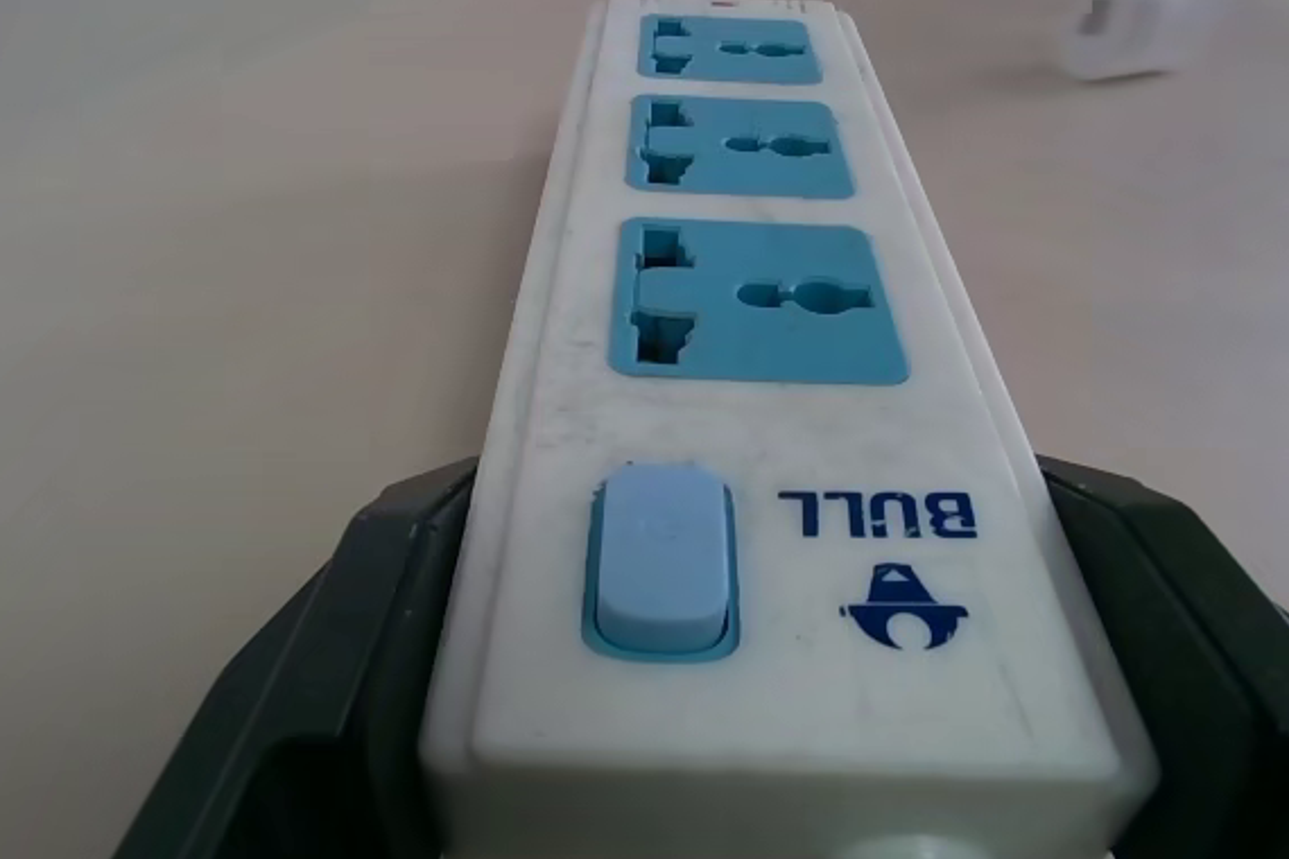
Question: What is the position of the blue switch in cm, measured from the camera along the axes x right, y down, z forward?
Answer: (0.0, 1.4, 7.0)

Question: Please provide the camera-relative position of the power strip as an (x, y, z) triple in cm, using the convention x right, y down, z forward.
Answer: (0.9, 2.0, 6.9)

